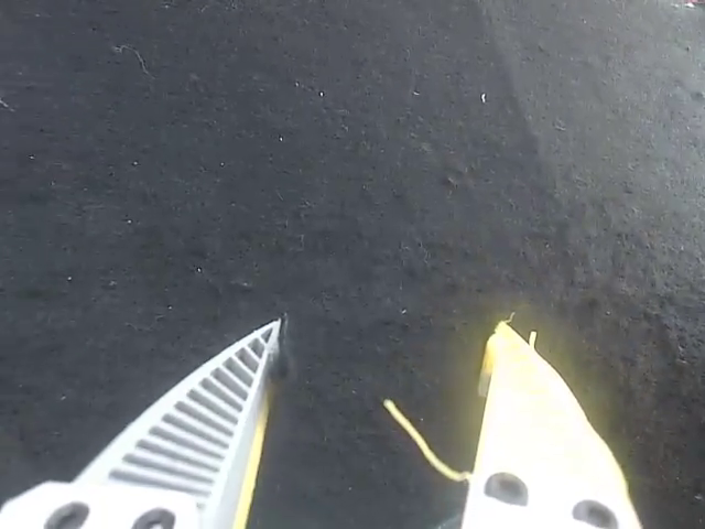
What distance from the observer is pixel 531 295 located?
23.1cm

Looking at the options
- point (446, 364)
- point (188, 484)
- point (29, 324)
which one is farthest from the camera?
point (446, 364)

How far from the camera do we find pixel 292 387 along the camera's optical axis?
18.3 cm

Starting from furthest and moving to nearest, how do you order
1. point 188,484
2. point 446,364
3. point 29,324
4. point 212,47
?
point 212,47, point 446,364, point 29,324, point 188,484

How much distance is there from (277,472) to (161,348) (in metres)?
0.058

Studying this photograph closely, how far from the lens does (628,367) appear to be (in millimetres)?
227

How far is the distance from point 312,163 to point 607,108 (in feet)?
0.669

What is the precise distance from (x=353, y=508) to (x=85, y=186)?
6.13 inches

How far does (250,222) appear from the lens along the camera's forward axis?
0.686 ft

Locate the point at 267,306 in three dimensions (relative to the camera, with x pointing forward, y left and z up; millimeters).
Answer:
(194, 29, -19)

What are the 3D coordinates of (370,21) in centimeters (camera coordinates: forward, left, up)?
(29.1, -1.7, 13.6)

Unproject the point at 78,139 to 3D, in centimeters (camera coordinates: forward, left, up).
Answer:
(20.6, 10.8, 4.8)

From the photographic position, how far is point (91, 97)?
217 millimetres

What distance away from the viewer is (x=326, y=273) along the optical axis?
0.682ft

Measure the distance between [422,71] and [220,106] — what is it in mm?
118

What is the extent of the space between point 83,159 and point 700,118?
1.238 ft

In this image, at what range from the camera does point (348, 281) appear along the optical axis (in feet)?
0.686

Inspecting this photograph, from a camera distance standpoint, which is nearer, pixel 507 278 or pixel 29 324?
pixel 29 324

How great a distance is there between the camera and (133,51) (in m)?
0.234

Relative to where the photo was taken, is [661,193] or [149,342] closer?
[149,342]

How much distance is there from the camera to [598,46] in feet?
1.130

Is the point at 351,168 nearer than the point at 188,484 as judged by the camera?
No

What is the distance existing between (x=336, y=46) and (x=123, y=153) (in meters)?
0.130
